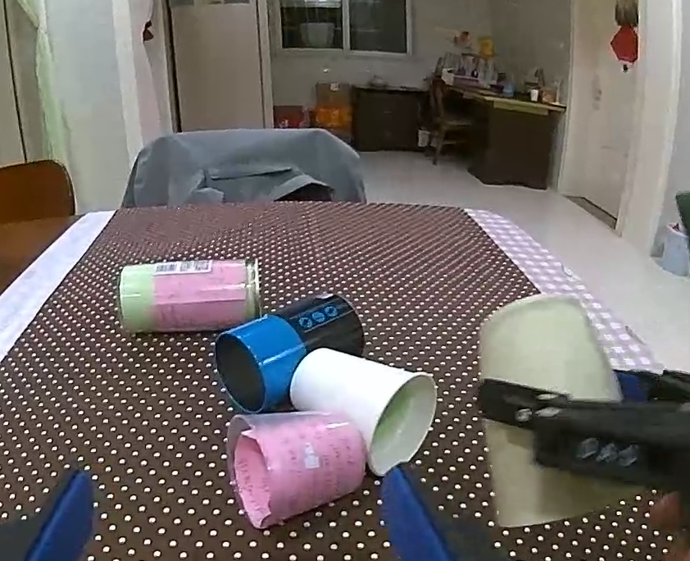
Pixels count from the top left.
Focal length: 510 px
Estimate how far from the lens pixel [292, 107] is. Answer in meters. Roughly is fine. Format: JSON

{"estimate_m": 4.8}

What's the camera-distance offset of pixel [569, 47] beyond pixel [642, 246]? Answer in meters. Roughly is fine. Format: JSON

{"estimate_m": 0.6}

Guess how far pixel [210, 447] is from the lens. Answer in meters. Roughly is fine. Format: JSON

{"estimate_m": 0.3}

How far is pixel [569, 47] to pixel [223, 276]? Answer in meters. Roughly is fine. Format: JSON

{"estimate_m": 4.1}

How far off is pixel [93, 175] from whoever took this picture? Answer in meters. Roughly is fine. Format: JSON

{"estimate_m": 2.2}

